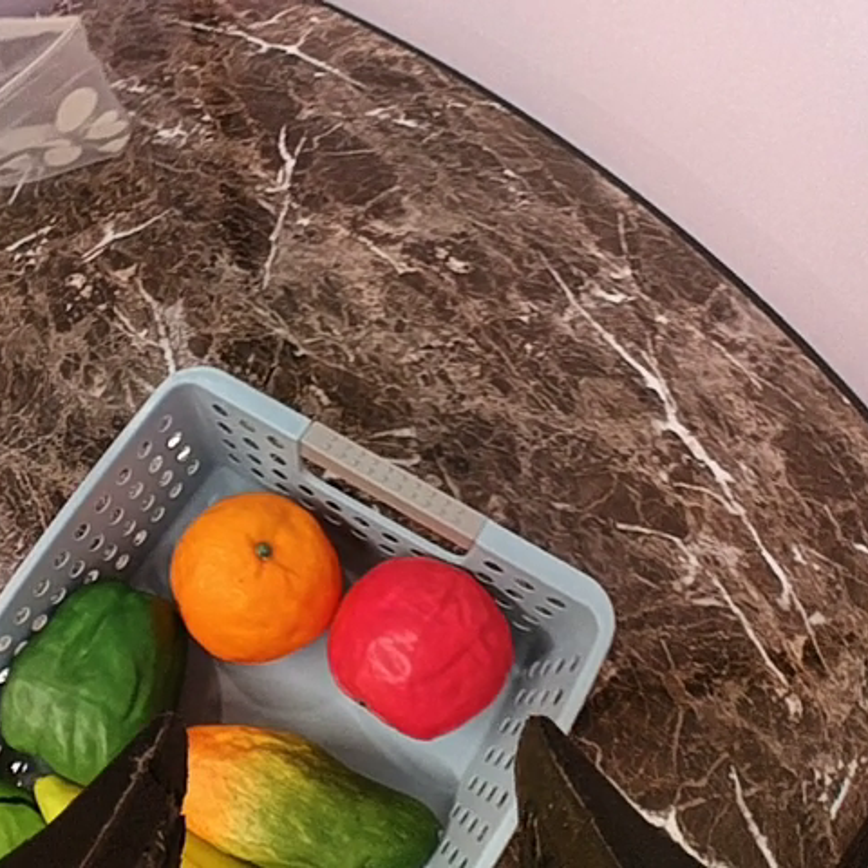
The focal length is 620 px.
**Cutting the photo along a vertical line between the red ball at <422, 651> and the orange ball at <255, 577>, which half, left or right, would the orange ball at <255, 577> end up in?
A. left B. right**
A.

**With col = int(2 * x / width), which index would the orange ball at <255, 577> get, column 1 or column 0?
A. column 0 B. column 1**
A.

